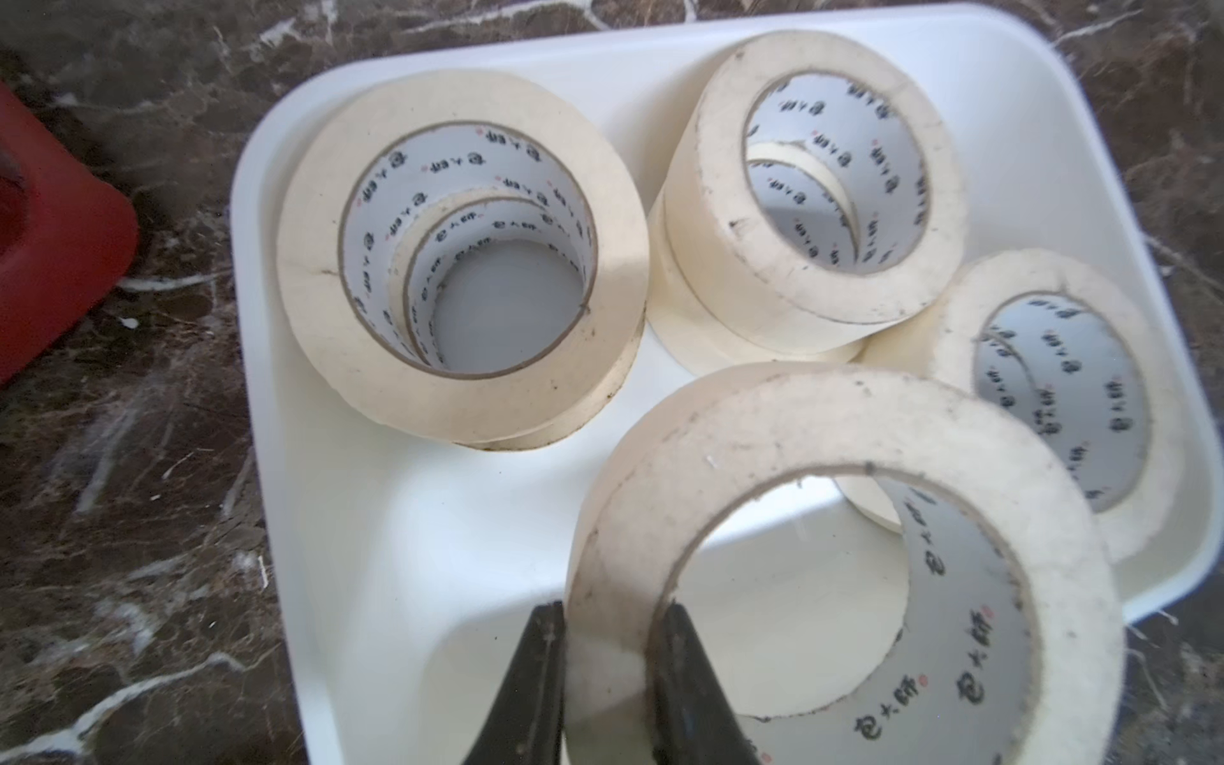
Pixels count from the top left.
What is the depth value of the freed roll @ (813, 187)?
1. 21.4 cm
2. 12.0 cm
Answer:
1. 21.4 cm
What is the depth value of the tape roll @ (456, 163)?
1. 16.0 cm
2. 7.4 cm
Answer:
1. 16.0 cm
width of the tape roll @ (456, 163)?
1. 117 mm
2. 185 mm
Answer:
1. 117 mm
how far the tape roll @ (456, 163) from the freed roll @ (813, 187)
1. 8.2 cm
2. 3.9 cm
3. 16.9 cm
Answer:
3. 16.9 cm
